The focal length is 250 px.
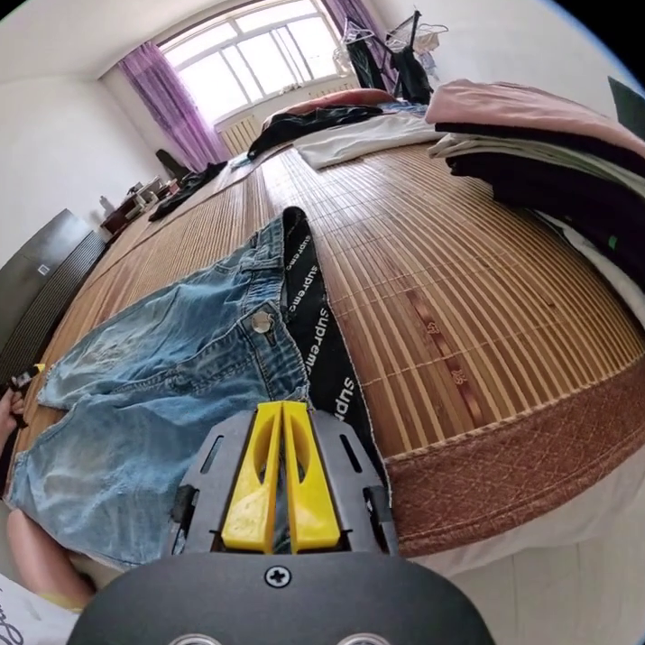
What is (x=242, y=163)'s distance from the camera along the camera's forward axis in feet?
4.496

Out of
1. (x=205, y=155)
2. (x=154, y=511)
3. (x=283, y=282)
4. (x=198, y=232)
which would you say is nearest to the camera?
(x=154, y=511)

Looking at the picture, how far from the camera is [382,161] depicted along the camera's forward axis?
61.1cm

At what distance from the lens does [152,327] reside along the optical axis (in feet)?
1.592

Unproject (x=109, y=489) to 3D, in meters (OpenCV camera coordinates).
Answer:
(-0.333, 0.248, 0.247)

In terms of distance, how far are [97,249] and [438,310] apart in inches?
121.01

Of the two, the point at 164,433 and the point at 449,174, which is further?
the point at 449,174

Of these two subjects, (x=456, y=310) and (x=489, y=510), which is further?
(x=456, y=310)

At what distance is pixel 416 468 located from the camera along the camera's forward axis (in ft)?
0.555

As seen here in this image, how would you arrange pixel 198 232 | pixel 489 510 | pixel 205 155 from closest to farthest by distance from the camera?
pixel 489 510 → pixel 198 232 → pixel 205 155

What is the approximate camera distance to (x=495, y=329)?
22.2cm

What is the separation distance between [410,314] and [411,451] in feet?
0.450

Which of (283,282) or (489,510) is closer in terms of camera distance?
(489,510)

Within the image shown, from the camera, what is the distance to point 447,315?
0.248m

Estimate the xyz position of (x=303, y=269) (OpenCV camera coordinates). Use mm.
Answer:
(-26, -77, 367)

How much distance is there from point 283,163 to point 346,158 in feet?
1.006

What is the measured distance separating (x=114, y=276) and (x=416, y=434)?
1400mm

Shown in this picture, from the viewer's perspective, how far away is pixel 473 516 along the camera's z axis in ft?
0.441

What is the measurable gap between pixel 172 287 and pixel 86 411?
0.363 metres

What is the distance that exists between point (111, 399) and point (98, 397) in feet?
0.176

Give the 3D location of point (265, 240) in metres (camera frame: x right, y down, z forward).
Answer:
(-0.099, -0.151, 0.452)

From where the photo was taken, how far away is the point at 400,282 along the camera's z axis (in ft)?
0.969

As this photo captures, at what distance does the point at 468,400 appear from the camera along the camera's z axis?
0.188 meters
